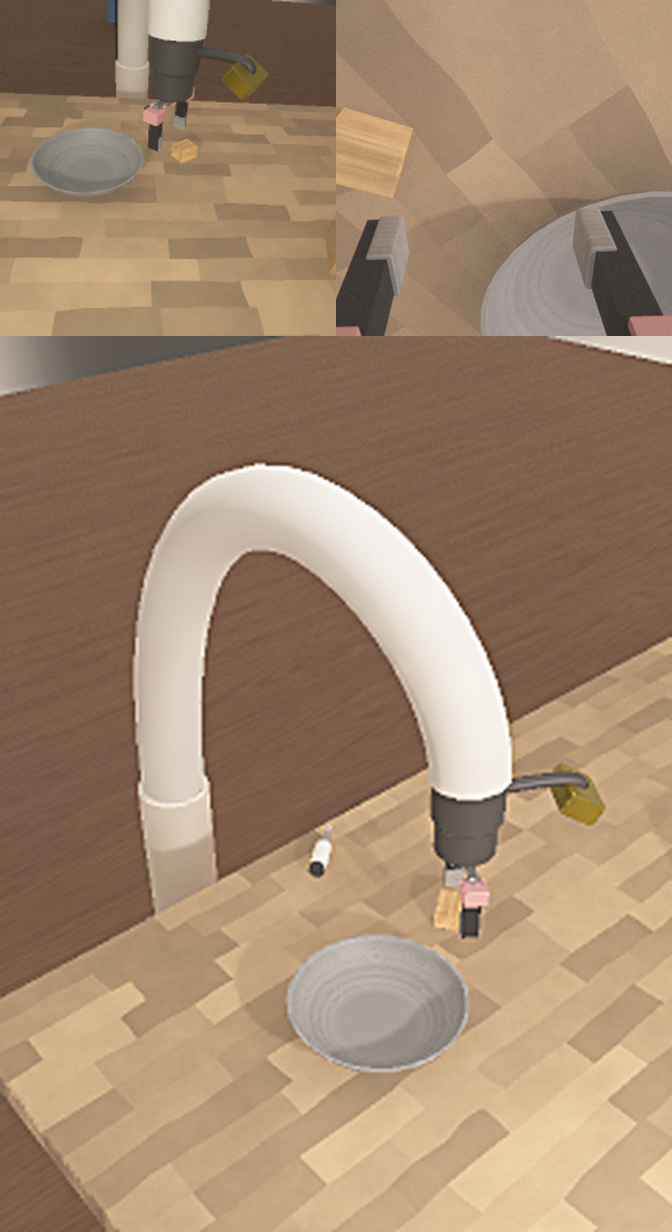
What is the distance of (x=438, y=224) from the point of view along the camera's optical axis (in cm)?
23.9

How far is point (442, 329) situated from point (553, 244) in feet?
0.366

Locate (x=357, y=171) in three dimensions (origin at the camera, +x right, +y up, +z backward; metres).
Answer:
(-0.071, -0.002, -0.188)

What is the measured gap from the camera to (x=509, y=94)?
0.661 feet

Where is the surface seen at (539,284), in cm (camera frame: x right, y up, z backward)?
(2.3, -7.7, -26.2)

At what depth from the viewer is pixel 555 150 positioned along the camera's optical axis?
21.9 centimetres

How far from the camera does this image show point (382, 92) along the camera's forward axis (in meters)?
0.197

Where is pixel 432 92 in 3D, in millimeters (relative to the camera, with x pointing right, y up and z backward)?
(-36, 38, -198)

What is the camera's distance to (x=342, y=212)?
0.756ft

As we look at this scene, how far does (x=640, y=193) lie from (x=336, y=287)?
0.663ft

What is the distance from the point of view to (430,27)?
0.600 ft

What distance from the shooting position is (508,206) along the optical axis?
0.236 m

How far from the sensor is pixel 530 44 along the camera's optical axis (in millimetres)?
190

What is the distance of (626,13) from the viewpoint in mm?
186
